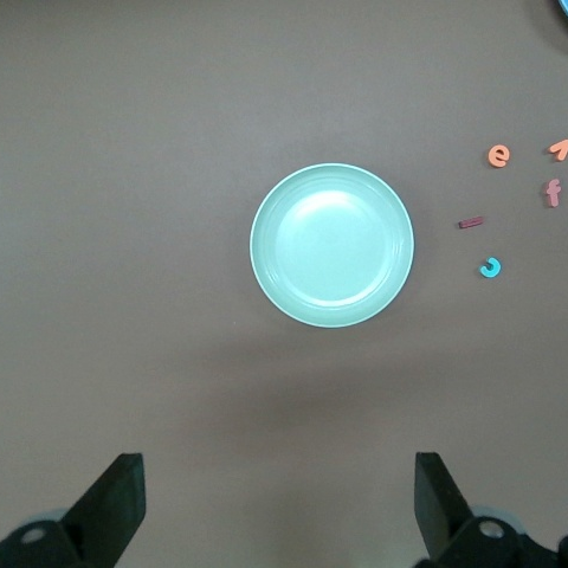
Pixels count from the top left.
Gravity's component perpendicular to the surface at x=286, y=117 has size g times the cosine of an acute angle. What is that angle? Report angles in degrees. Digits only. 0
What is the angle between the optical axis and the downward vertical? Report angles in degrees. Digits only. 8
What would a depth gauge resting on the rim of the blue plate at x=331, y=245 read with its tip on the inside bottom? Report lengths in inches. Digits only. 0.8
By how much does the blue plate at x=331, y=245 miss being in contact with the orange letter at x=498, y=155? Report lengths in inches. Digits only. 4.8
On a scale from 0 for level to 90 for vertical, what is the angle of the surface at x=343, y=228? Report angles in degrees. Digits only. 1
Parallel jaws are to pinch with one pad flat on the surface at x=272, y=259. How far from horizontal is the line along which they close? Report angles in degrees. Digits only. 63
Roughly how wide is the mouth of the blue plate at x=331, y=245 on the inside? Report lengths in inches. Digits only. 7.3
